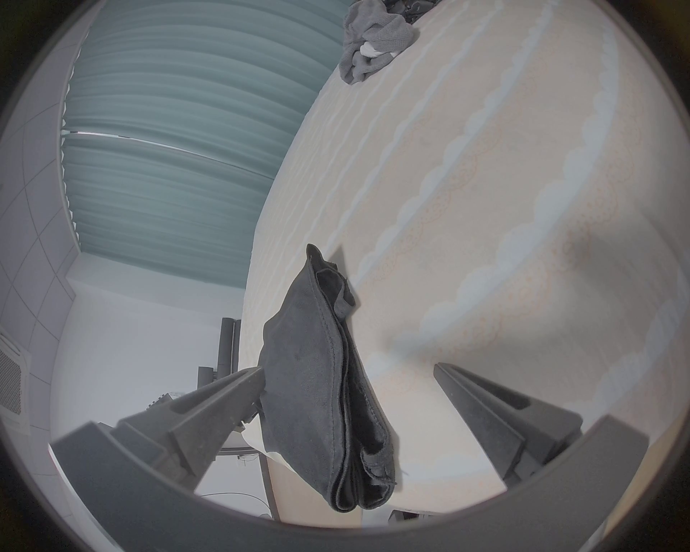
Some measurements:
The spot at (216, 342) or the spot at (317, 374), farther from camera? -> The spot at (216, 342).
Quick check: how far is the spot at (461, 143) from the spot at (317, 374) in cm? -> 21.6 centimeters.
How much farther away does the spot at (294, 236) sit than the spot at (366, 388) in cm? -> 23.8 centimeters.
